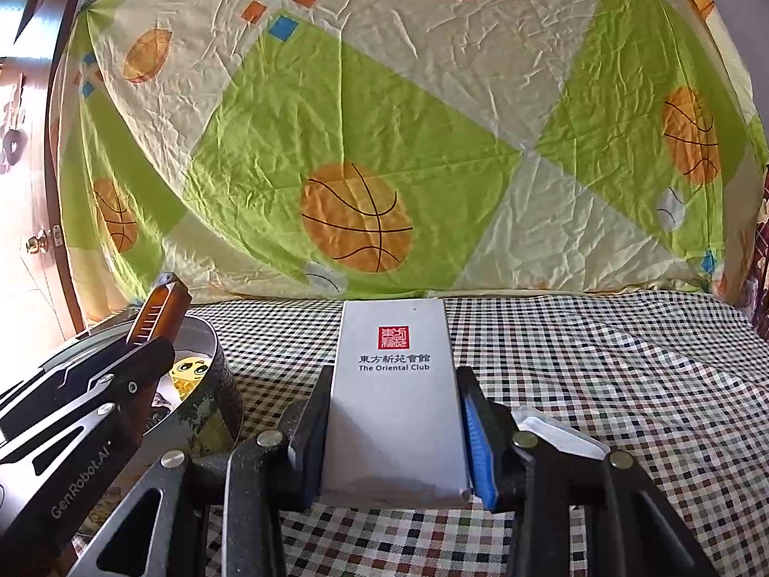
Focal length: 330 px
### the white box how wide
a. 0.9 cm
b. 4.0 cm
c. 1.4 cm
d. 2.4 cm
b.

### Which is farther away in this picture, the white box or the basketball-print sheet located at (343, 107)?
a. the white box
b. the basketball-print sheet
b.

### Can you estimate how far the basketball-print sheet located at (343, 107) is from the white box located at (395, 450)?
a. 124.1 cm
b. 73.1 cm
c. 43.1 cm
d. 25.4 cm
c.

